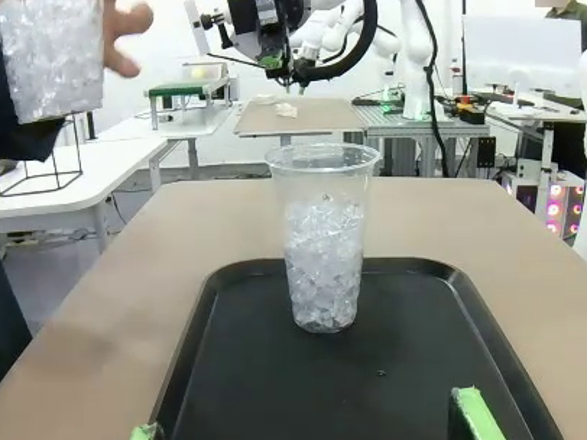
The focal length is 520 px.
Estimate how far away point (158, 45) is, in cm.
338.9
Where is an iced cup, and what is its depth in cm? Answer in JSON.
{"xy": [321, 177], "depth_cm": 37.3}
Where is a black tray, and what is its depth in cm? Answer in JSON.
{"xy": [302, 433], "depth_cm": 33.4}
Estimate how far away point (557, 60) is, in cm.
200.1
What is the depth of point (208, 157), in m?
3.998
